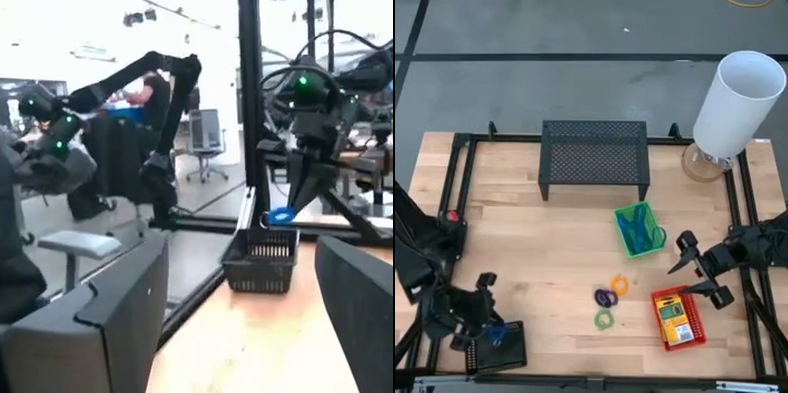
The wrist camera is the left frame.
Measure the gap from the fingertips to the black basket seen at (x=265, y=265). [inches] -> Approximately 16.3 inches.
